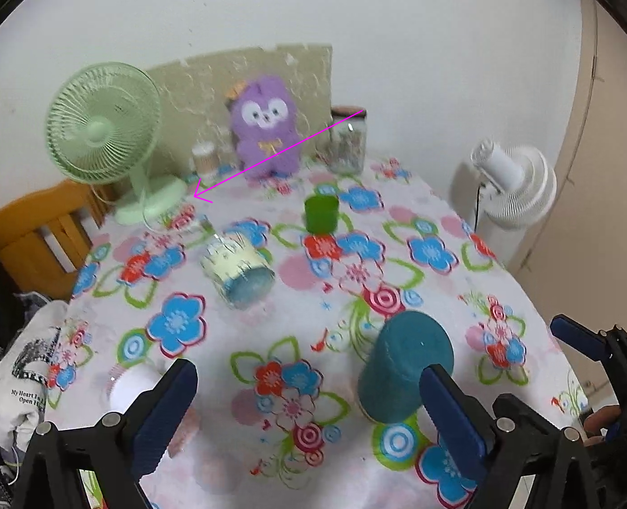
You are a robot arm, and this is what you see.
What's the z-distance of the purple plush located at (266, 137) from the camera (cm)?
52.1
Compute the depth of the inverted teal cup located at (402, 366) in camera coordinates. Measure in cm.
16.0
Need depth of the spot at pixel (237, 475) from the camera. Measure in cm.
18.2
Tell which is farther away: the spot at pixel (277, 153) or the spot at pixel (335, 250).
spot at pixel (277, 153)
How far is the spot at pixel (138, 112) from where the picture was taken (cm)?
33.4
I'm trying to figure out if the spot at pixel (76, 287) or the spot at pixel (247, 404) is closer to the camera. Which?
spot at pixel (247, 404)
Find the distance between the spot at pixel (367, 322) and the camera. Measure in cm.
31.0
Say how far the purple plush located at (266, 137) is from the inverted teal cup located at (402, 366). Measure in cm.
49.9
